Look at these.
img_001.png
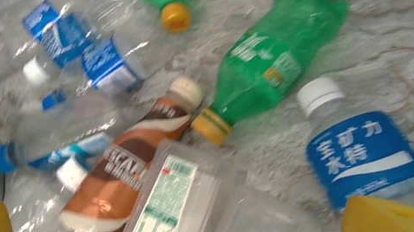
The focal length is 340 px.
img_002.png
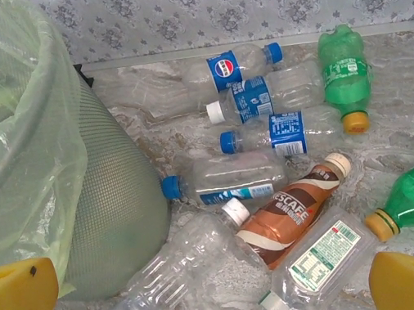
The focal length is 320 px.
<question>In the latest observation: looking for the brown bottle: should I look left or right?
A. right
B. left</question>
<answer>A</answer>
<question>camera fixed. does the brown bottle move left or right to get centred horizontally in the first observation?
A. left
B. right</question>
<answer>B</answer>
